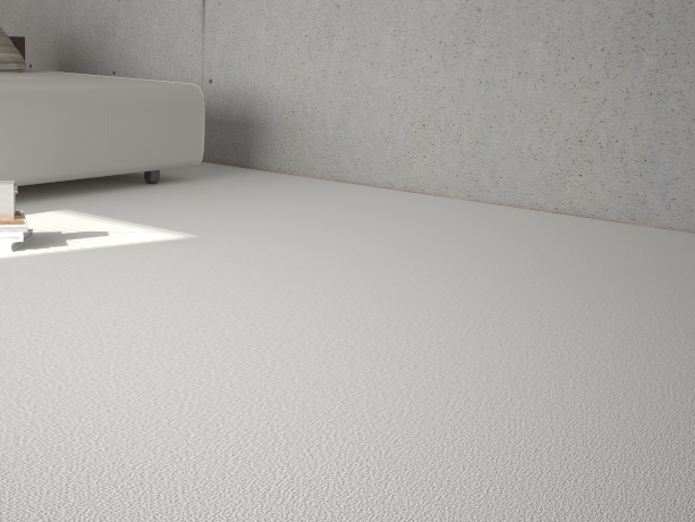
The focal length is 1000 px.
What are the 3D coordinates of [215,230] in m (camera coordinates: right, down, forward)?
(-0.54, -0.12, 4.11)

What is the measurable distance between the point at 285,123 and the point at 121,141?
1.22m

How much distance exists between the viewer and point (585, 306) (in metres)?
3.19

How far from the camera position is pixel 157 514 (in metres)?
1.72

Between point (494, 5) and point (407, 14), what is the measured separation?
51cm

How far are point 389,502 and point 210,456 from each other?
14.7 inches

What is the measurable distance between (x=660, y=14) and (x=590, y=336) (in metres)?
2.24

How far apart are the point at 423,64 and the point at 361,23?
1.49 feet

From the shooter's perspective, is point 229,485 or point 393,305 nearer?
point 229,485

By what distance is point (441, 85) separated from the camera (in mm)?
5206

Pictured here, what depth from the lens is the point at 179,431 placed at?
206cm

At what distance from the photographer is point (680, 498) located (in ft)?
6.15

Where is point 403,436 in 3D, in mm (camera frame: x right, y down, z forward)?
(115, 361, 2097)

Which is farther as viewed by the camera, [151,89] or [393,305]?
[151,89]

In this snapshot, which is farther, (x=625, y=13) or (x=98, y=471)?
(x=625, y=13)

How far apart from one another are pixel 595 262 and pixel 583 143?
3.74ft

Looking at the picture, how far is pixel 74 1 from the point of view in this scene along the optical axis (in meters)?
6.68

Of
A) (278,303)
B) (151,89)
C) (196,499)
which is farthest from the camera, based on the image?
(151,89)

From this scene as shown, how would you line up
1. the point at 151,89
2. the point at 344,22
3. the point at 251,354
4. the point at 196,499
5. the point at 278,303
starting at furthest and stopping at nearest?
1. the point at 344,22
2. the point at 151,89
3. the point at 278,303
4. the point at 251,354
5. the point at 196,499

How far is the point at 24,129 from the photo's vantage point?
14.4 feet

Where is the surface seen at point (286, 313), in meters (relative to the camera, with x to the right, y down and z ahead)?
(-0.18, 0.15, 2.95)

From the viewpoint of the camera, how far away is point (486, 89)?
5060 mm

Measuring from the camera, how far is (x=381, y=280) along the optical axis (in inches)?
134
